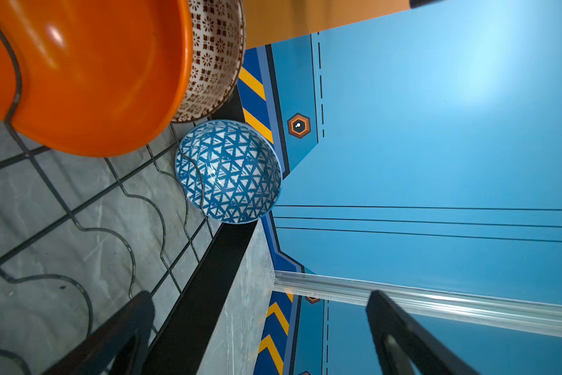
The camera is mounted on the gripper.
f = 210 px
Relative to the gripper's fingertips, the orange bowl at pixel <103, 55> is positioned 3.4 inches to the left, 3.7 inches up and 2.7 inches forward.
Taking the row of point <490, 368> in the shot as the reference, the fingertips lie above it.
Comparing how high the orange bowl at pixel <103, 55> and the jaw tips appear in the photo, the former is higher.
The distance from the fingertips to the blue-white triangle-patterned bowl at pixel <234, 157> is 7.6 inches.
